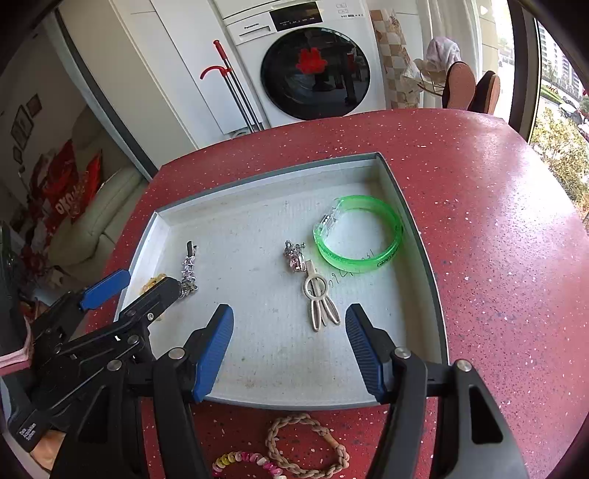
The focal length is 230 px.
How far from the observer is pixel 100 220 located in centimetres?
71.0

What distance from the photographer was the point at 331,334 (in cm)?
15.3

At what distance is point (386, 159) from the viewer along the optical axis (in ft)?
0.791

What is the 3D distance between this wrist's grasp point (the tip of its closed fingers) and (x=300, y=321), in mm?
40

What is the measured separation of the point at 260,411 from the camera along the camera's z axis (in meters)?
0.138

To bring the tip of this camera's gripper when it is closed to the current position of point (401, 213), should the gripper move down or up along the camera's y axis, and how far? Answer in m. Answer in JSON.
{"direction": "up", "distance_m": 0.067}

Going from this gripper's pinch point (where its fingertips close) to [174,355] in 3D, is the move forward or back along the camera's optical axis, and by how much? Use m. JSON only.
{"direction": "back", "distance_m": 0.057}

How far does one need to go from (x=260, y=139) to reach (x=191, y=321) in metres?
0.313

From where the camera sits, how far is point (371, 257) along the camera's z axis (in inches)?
6.29

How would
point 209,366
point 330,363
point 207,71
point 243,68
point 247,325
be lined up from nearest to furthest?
point 209,366 < point 330,363 < point 247,325 < point 207,71 < point 243,68

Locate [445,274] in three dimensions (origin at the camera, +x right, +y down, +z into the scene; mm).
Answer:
(127, 18, 151)

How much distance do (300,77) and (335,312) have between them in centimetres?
103.8

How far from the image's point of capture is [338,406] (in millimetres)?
100

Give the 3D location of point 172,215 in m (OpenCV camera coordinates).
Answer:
(-0.155, -0.049, 0.272)

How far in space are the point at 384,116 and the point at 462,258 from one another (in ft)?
0.883

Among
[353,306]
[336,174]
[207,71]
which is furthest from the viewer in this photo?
[207,71]

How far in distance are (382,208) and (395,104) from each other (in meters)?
1.117

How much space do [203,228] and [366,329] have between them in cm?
22.6

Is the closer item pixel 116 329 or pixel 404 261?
pixel 116 329

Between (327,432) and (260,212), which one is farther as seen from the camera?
(260,212)

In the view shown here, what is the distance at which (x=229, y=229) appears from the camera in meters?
0.243

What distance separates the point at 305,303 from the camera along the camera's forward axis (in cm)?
17.2

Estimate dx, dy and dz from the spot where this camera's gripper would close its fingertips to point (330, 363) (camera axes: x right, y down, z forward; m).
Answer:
(0.028, 0.041, 0.013)

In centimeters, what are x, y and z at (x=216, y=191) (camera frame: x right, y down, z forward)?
(-8.3, -7.0, 24.6)

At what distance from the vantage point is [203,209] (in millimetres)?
266

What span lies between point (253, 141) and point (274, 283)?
28.2 centimetres

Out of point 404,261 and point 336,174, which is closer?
point 404,261
